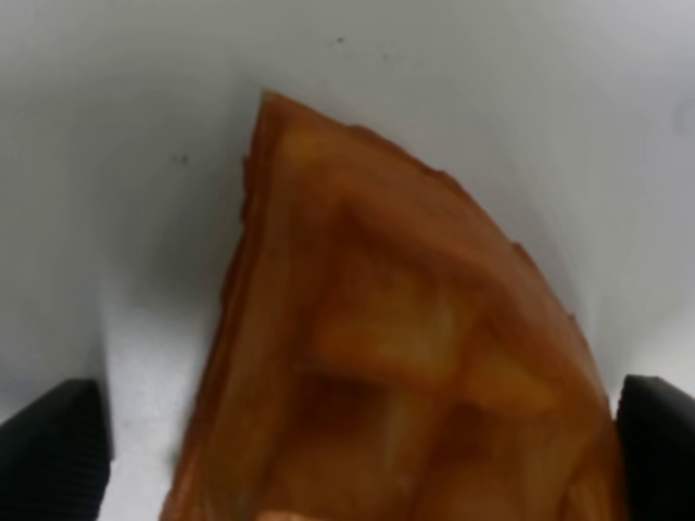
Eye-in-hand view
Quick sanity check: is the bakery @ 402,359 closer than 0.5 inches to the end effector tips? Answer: no
